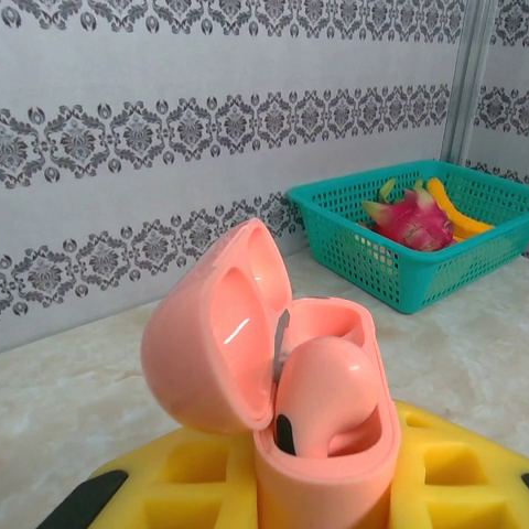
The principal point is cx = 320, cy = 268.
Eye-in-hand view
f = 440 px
Input: Give me the signed offset of the lid from the camera along each of the axes x right, y down, z forward, in meters.
Output: (-0.014, 0.009, 0.055)
Input: With the camera at the origin and axes x right, y down, z forward, what are the coordinates of the pink earbud in meters?
Output: (0.001, 0.017, 0.061)
